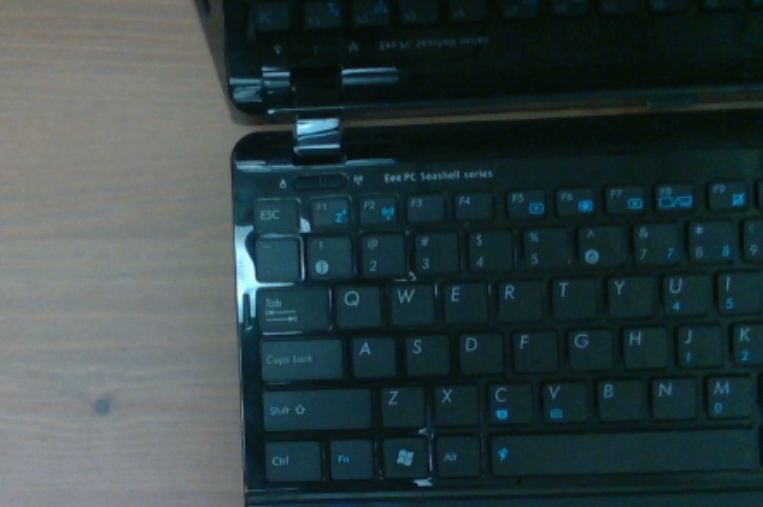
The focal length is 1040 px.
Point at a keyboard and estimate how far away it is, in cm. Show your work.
Position in the image: (520, 319)
Edges: (504, 125), (516, 487)
Size in pixels = sqrt((516 - 504)^2 + (487 - 125)^2) = 362 px
Real size ≈ 11.4 cm
Depth = focal length * real size / size in pixels = 1040 * 11.4 / 362 = 32.8 cm
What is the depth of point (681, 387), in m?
0.325
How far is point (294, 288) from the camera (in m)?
0.332
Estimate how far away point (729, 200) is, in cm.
33.1
